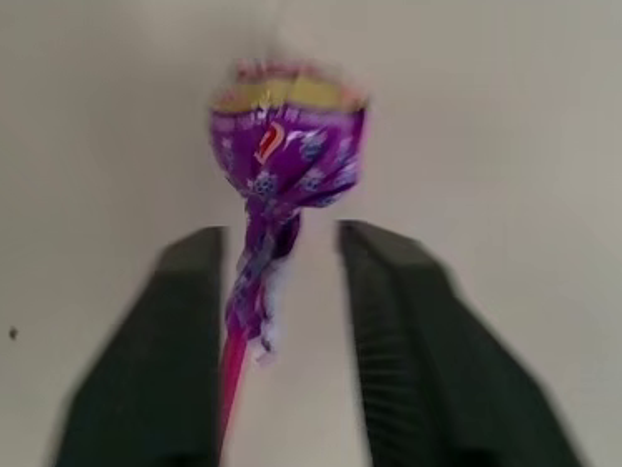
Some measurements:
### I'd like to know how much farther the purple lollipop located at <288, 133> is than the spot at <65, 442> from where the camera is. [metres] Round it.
around 0.04 metres

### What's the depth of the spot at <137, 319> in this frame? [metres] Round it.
around 0.07 metres

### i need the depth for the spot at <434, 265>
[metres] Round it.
around 0.08 metres

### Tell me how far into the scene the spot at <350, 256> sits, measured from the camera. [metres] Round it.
around 0.09 metres

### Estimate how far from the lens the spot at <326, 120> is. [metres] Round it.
around 0.10 metres

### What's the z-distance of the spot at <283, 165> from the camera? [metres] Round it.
around 0.10 metres

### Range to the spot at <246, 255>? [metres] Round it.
around 0.11 metres

